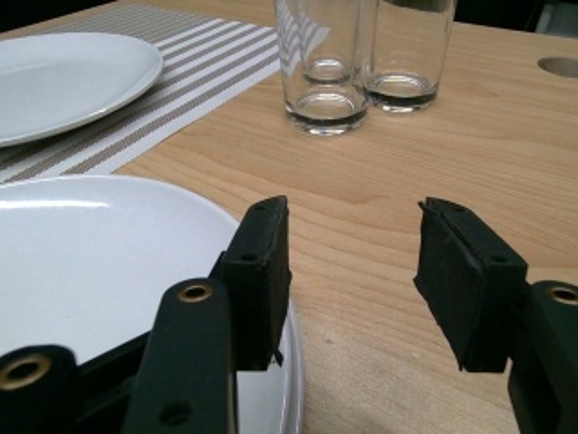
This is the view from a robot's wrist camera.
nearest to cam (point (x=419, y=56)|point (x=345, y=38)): point (x=345, y=38)
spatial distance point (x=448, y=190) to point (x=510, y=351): 15.0 centimetres
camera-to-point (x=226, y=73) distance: 34.4 centimetres
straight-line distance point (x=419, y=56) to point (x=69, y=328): 24.7 centimetres
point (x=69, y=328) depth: 15.8 centimetres
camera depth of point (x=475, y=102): 28.3 centimetres
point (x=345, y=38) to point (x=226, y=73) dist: 15.5 centimetres
